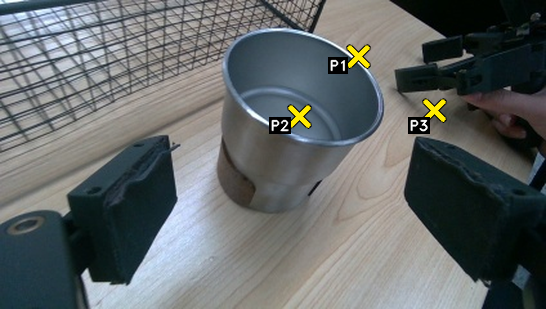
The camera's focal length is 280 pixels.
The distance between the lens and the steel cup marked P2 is 18.6 centimeters.
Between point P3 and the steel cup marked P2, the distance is 18.5 centimeters.
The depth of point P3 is 29.1 centimeters.
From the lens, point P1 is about 31.9 centimeters away.
